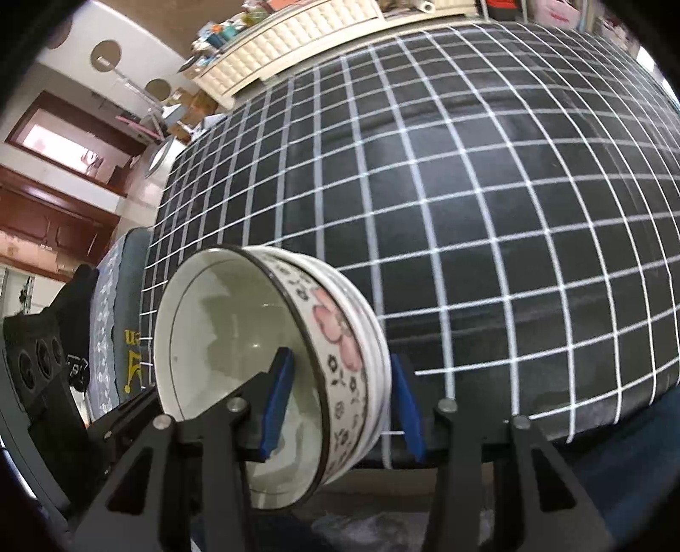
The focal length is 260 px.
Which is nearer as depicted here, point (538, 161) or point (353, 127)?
point (538, 161)

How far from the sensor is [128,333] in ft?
1.66

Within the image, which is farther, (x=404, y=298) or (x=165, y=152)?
(x=165, y=152)

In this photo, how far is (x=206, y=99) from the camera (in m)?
1.29

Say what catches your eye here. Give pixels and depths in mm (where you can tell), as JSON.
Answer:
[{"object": "white grid", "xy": [467, 212], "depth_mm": 186}, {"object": "pink flower", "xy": [335, 322], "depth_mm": 89}, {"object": "patterned cushion", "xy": [106, 319]}]

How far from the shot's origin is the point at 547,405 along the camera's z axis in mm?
129

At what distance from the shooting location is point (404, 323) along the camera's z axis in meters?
0.19

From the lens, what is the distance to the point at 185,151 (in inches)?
17.80

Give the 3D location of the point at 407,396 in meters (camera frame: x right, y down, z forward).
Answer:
(0.024, 0.038, 0.084)

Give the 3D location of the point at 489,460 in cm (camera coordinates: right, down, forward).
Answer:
(4.8, 5.6, 6.0)

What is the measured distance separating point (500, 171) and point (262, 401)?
0.24 m

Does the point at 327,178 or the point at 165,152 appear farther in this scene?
the point at 165,152

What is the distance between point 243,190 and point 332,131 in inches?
5.40

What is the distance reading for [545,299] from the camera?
0.483ft

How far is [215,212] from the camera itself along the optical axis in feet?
1.07

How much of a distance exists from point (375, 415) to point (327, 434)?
0.03m

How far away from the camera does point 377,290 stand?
0.21 metres

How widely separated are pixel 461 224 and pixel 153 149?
3153mm
